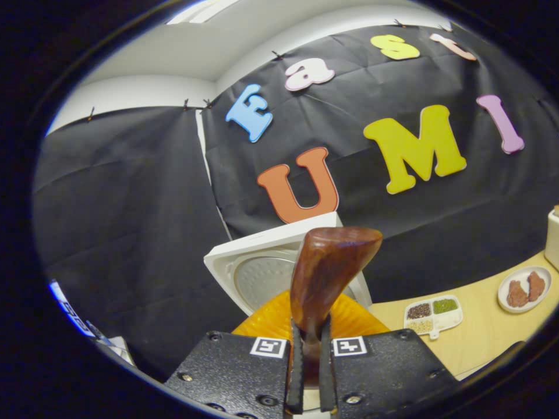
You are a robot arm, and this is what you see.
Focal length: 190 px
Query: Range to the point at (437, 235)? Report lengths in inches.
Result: 19.2 inches
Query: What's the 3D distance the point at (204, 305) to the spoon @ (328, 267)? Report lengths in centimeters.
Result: 95.3 centimeters
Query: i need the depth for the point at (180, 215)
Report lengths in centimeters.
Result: 78.3 centimeters
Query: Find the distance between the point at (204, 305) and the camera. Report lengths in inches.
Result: 30.1 inches
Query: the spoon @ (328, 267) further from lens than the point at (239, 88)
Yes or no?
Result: no
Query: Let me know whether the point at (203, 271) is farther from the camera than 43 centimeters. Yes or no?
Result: yes
